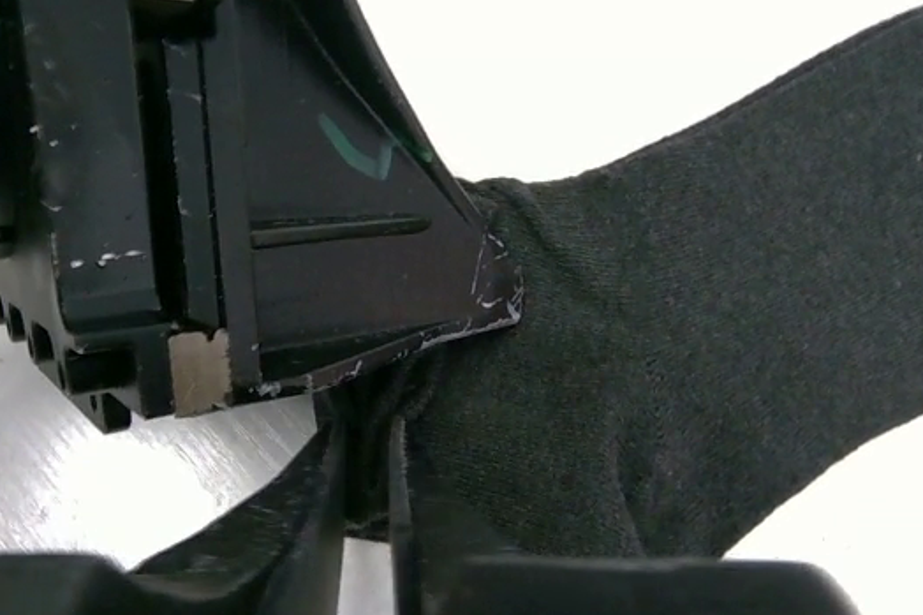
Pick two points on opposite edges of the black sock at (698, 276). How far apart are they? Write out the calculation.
Real size ≈ 8.9 cm
Opposite edges: (649, 149), (785, 497)
Size in the image = sqrt((785 - 649)^2 + (497 - 149)^2) = 374 px
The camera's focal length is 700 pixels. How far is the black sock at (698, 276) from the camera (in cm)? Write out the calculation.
Depth = focal length * real size / size in the image = 700 * 8.9 / 374 = 16.7 cm
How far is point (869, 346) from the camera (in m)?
0.16
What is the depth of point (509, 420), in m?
0.16
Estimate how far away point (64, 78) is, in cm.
6.9
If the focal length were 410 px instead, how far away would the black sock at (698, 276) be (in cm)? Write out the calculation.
Depth = focal length * real size / size in the image = 410 * 8.9 / 374 = 9.8 cm
